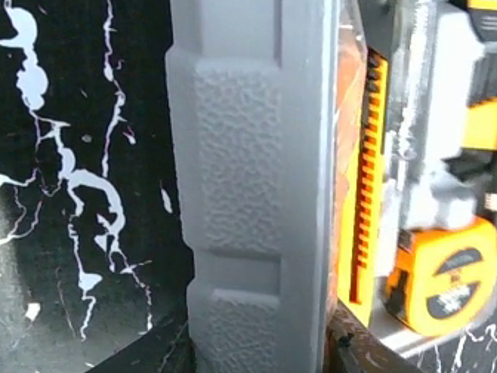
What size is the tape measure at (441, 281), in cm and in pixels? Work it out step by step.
Actual span ≈ 5.5 cm
Opposite edges: (423, 333), (461, 229)
Span in the image = √((461 − 423)² + (333 − 229)²) = 111 px
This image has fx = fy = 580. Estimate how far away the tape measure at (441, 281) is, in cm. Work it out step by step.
Distance = focal length × actual span / span in the image = 580 × 5.5 / 111 = 28.7 cm
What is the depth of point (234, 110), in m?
0.09
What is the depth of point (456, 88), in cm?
23.6
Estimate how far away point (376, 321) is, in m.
0.28
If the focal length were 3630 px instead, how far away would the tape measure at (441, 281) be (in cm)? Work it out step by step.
Distance = focal length × actual span / span in the image = 3630 × 5.5 / 111 = 179.9 cm
